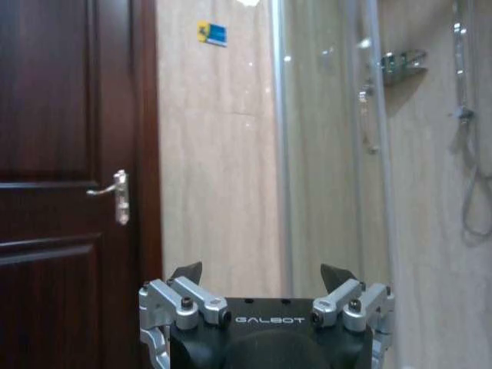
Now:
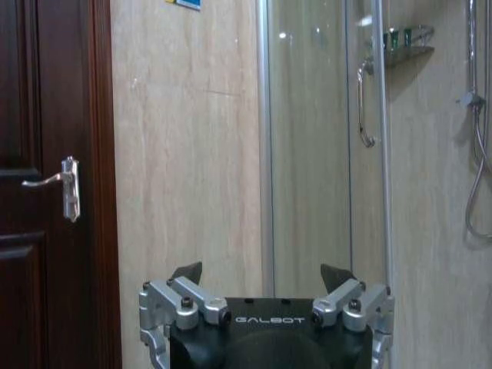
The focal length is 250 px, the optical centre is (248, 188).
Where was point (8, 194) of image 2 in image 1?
[75, 201]
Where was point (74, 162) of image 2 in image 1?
[125, 175]
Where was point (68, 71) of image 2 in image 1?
[120, 100]
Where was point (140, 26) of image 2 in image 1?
[178, 62]
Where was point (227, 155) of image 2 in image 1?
[249, 167]
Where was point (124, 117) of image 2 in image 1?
[167, 136]
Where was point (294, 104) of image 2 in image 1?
[307, 121]
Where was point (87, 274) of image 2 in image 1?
[135, 269]
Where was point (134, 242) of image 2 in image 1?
[175, 241]
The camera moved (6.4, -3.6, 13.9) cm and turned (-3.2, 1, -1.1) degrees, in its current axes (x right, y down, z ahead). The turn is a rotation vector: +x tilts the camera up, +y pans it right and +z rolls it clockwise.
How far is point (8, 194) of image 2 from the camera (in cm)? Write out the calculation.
Same point in image 1: (75, 201)
Lens distortion: small
Without the rotation = (75, 201) rotated by (3.2, -1, 1.1) degrees = (69, 184)
Parallax in x = 69 - 8 = 61 px
Pixels from centre = 69 - 248 = -179 px
Depth = (focal length · move right - pixels from centre · move ahead) / parallax = (250 · 6.4 - (-179) · 13.9) / 61 = (1600 - (-2488.1)) / 61 = 4088.1 / 61 = 67.0 cm
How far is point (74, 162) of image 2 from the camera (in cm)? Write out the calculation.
Same point in image 1: (125, 175)
Lens distortion: small, but non-square pixels can throw off triangulation
Estimated depth ≈ 74.7 cm
